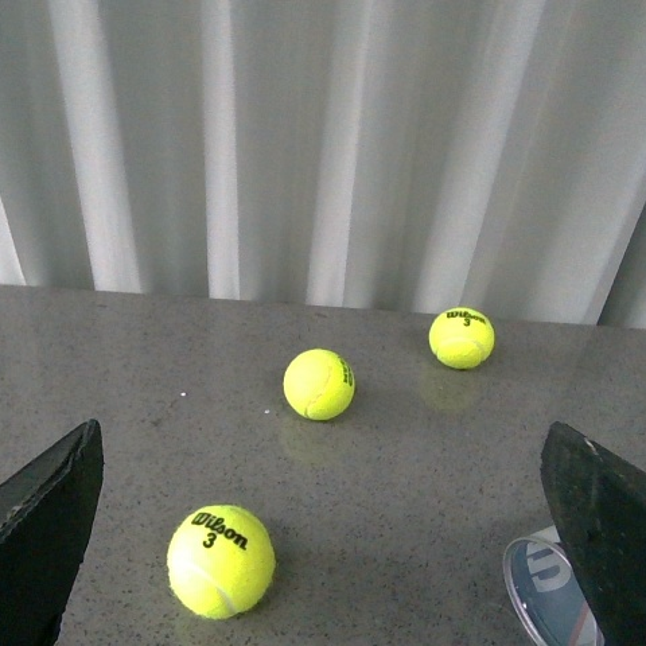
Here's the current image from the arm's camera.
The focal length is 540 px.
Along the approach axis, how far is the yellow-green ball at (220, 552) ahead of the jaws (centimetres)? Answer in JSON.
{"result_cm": 13.3}
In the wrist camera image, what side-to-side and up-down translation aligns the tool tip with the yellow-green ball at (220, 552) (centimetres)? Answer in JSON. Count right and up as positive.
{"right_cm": -3.8, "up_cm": -20.4}
